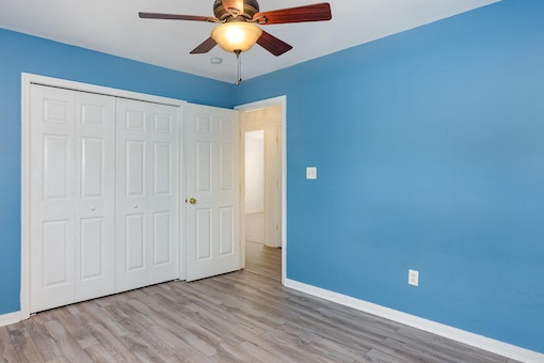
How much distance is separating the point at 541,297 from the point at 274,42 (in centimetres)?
249

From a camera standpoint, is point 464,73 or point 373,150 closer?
point 464,73

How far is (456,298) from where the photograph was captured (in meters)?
2.69

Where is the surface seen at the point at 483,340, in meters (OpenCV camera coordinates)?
(1.57, 1.18, 2.57)

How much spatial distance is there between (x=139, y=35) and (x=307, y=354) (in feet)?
9.88

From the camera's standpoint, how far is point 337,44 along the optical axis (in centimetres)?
318

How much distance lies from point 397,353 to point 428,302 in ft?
1.94

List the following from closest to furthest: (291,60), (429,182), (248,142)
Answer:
(429,182)
(291,60)
(248,142)

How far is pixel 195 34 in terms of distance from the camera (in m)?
2.86

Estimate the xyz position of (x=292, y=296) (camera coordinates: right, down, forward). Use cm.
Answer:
(21, 123, 355)

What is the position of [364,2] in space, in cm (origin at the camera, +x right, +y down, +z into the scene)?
(68, -133, 241)

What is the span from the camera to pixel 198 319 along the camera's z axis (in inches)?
114

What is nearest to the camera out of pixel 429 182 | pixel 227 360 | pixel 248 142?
pixel 227 360

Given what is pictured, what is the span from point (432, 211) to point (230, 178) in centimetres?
244

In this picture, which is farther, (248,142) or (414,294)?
(248,142)

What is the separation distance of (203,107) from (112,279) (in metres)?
2.22

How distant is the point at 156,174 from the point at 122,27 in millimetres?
1616

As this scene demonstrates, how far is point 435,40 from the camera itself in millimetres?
2747

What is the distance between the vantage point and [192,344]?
8.13ft

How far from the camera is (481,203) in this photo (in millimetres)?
2567

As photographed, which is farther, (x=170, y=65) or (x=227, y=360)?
(x=170, y=65)

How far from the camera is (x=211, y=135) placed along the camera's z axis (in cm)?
411

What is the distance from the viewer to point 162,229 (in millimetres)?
3794
